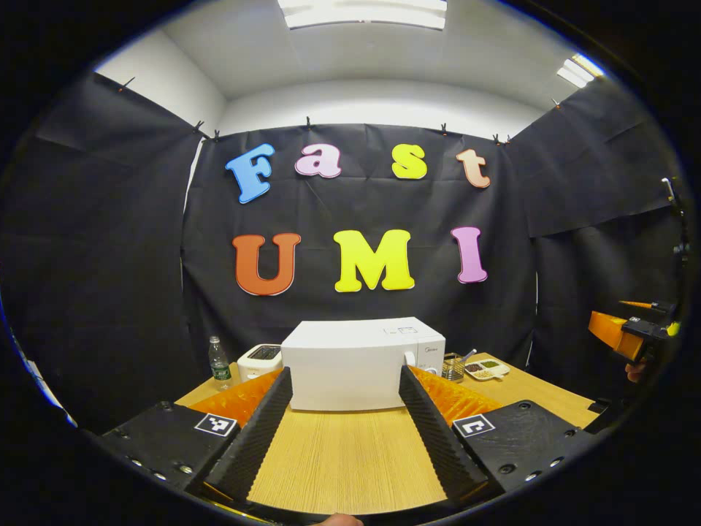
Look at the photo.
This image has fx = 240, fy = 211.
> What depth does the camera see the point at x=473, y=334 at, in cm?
90.5 centimeters
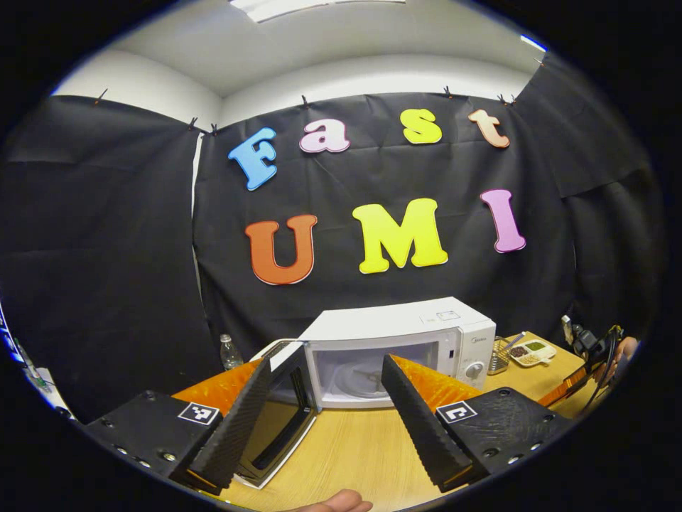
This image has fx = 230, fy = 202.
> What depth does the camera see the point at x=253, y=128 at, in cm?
88.5 centimeters
